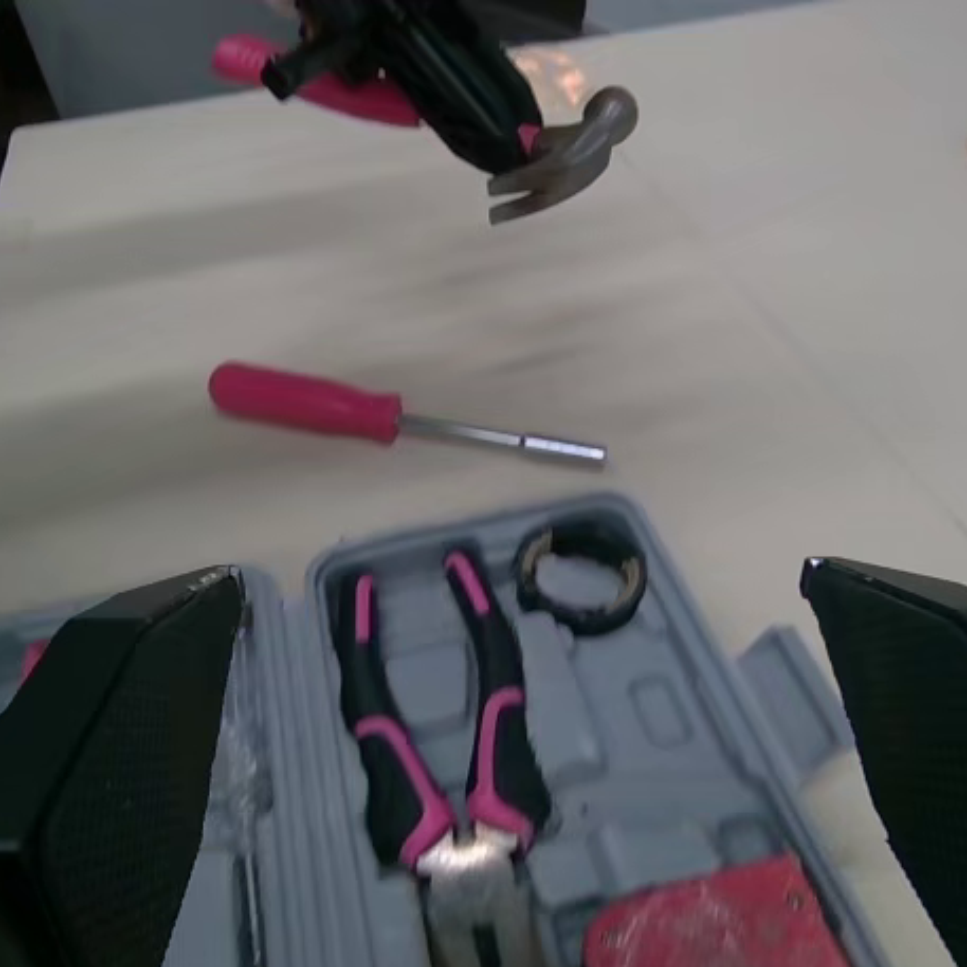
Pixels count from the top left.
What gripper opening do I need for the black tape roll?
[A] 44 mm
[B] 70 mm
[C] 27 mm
A
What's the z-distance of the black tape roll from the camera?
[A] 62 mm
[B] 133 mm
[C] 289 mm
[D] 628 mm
C
